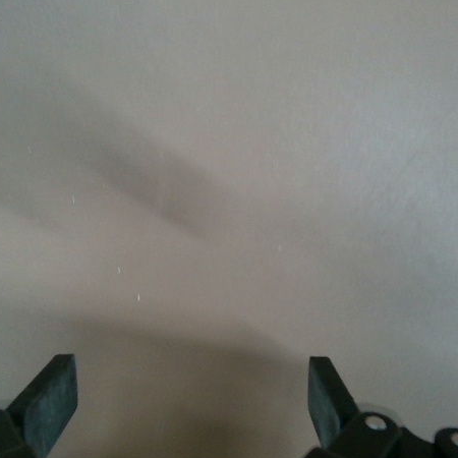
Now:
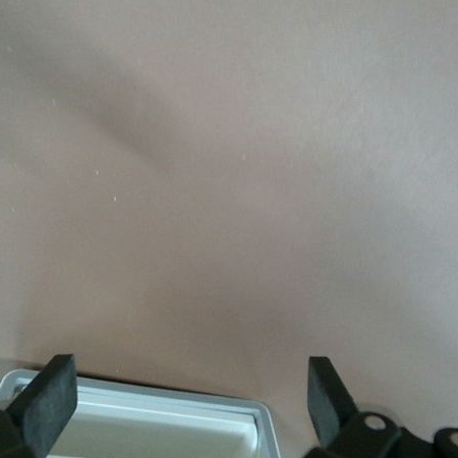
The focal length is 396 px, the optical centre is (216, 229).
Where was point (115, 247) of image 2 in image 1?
[141, 353]
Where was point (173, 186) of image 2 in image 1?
[202, 286]
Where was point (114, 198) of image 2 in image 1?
[138, 301]
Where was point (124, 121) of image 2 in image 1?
[148, 220]
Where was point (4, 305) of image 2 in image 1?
hidden
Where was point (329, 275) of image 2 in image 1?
[389, 381]
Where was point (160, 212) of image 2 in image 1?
[189, 314]
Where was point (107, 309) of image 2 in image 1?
[133, 422]
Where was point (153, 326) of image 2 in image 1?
[185, 441]
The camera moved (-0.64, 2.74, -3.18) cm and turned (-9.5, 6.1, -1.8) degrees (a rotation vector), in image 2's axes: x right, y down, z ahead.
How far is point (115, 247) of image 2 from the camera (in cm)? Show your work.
In image 1: (141, 353)
Lens distortion: small
With the camera's turn undone = (141, 353) rotated by (9.5, -6.1, 1.8) degrees = (97, 283)
Disparity in y = 283 − 247 = 36 px
Pixels from centre = 283 − 229 = 54 px
Depth = (focal length × move down − pixels from centre × move ahead) / disparity = (396 × 2.74 − 54 × (-3.18)) / 36 = (1085.04 − (-171.72)) / 36 = 1256.76 / 36 = 34.9 cm
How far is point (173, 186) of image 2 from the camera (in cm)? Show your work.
In image 1: (202, 286)
Lens distortion: small
With the camera's turn undone = (202, 286) rotated by (9.5, -6.1, 1.8) degrees = (159, 219)
Disparity in y = 219 − 186 = 33 px
Pixels from centre = 219 − 229 = -10 px
Depth = (focal length × move down − pixels from centre × move ahead) / disparity = (396 × 2.74 − (-10) × (-3.18)) / 33 = (1085.04 − 31.8) / 33 = 1053.24 / 33 = 31.9 cm
